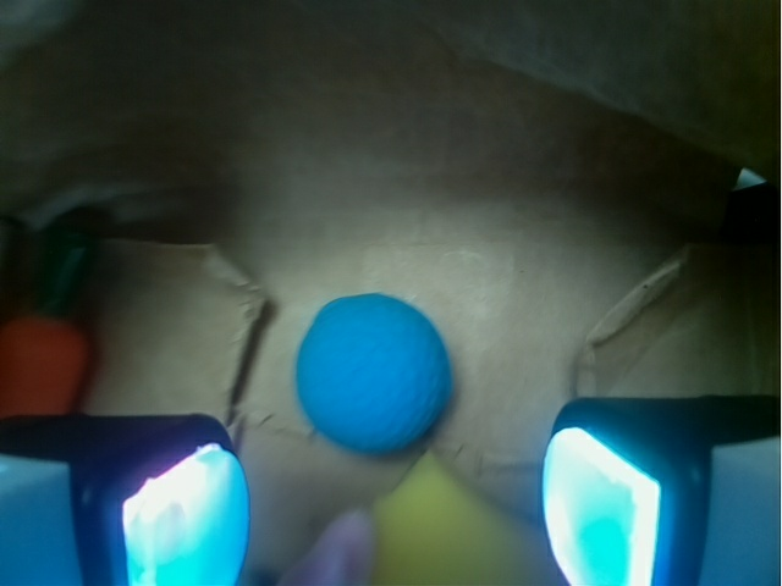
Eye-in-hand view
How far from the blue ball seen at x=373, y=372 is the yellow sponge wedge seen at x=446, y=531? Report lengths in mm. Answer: 40
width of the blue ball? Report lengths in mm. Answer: 40
